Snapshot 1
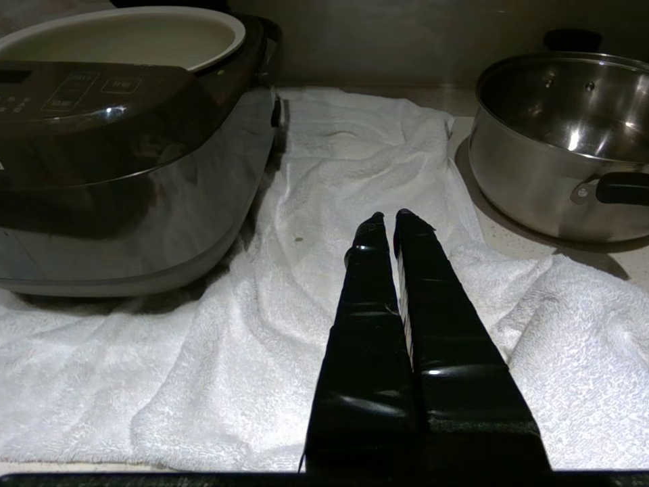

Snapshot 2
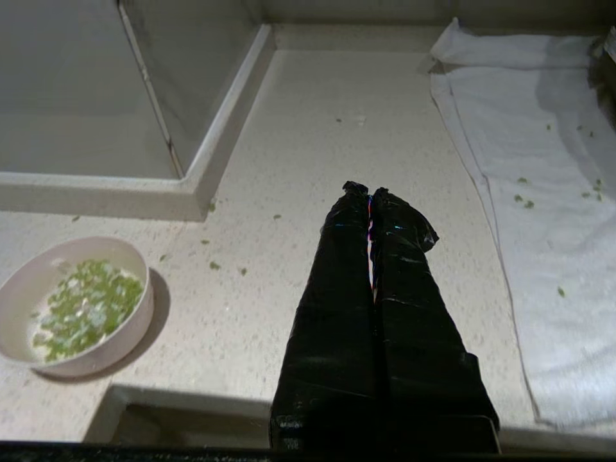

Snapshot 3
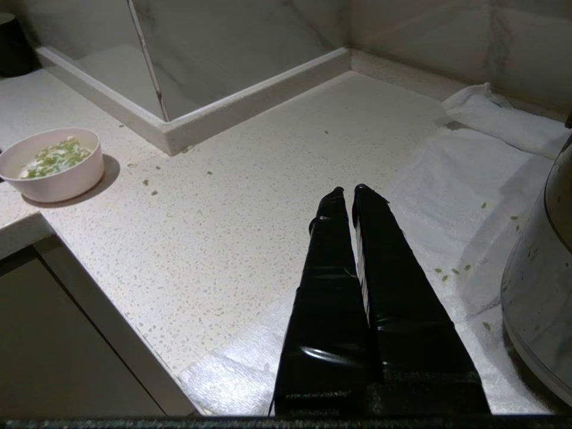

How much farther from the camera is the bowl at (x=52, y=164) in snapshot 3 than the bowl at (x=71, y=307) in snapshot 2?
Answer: 0.192 m
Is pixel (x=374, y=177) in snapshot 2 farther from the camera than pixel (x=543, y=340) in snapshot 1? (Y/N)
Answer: Y
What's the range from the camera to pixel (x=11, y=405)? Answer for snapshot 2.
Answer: 0.318 m
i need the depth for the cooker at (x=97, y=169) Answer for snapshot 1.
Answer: 0.285 m
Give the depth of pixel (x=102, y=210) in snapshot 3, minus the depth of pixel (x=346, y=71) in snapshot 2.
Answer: -0.147 m
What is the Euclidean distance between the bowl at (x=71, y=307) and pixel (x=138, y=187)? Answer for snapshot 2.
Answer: 0.134 m
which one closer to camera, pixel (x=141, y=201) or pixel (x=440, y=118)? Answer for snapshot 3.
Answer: Pixel (x=141, y=201)
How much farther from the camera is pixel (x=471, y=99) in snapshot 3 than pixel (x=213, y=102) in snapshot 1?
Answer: 0.229 m
